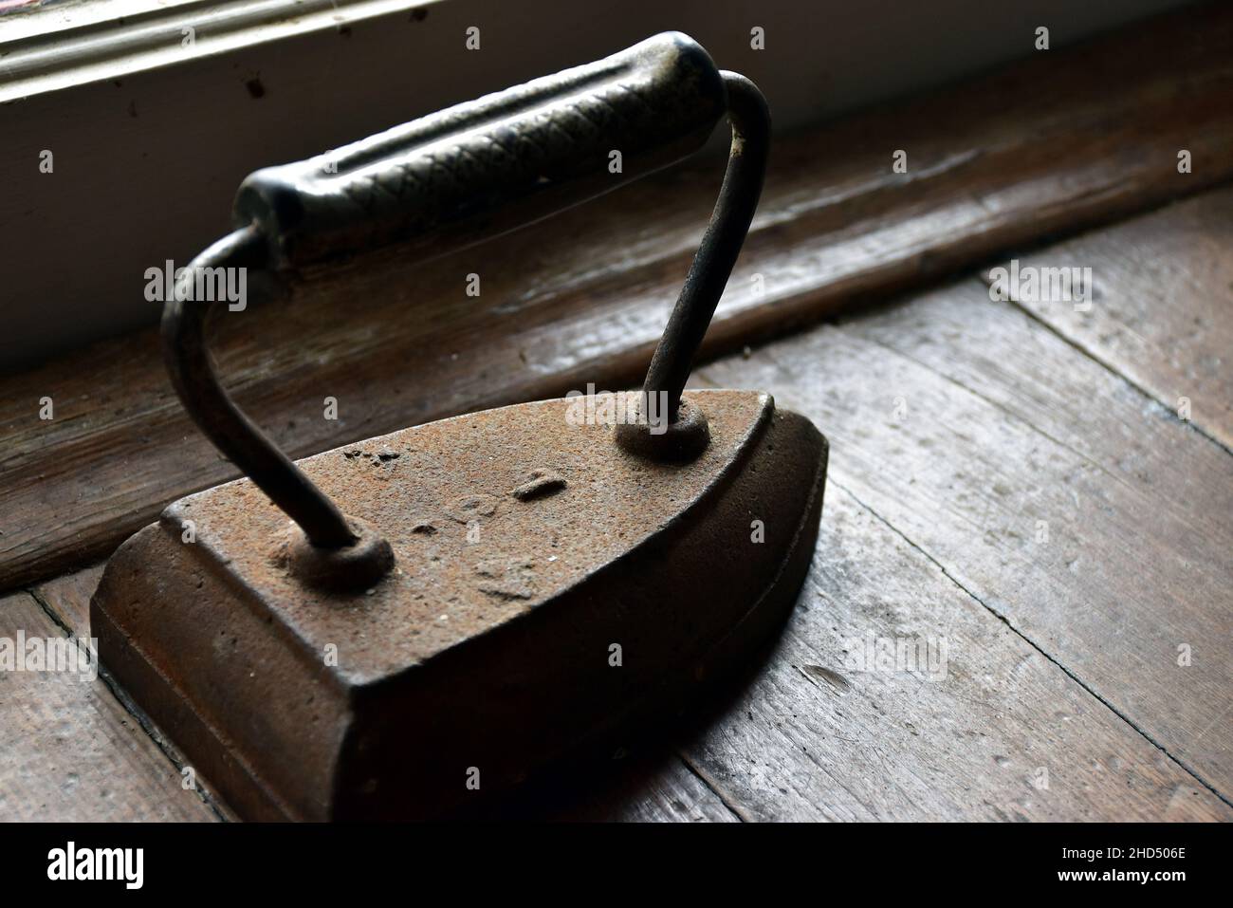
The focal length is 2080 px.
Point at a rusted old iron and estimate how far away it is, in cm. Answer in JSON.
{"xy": [467, 514], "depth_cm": 43.3}
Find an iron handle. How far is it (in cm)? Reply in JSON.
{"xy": [468, 216], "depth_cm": 38.6}
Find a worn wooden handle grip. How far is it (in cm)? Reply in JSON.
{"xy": [491, 158], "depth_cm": 38.5}
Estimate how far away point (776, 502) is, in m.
0.46
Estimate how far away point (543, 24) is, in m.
0.56
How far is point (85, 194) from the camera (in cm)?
49.8
